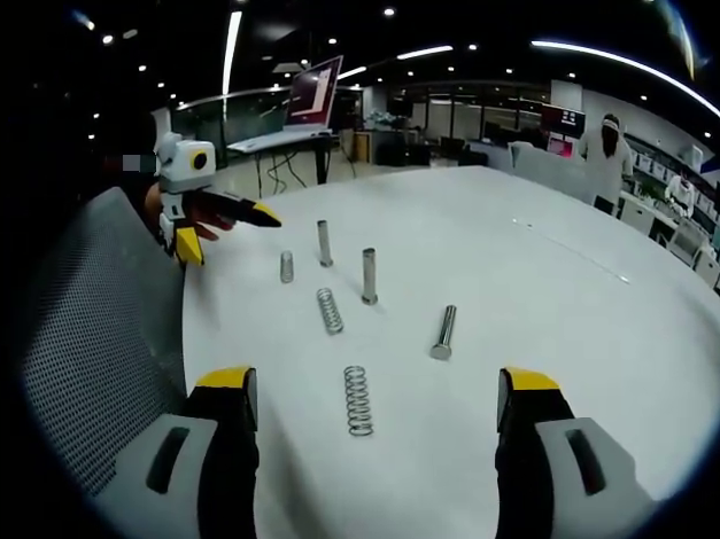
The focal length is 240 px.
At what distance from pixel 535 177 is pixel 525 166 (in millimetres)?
77

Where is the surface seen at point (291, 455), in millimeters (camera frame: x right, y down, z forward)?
(-46, 122, 120)

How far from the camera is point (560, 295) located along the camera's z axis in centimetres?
23.6

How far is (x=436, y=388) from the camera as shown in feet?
0.529

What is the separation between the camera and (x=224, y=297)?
0.264 meters

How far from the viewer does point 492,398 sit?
146 mm

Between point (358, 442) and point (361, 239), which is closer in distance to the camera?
point (358, 442)

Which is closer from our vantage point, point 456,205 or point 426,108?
point 456,205

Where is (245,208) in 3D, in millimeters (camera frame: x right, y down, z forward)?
(-154, -82, 294)

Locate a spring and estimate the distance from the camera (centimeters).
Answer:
(357, 399), 15.9 centimeters

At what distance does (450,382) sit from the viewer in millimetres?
164

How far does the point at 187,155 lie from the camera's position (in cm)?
22.6

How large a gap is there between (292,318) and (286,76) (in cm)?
562.9

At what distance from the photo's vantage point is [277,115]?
13.583 feet

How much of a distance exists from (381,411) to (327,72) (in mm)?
850

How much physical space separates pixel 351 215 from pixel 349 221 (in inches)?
1.41

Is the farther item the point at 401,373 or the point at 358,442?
the point at 401,373

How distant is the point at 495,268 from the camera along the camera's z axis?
29.4 centimetres
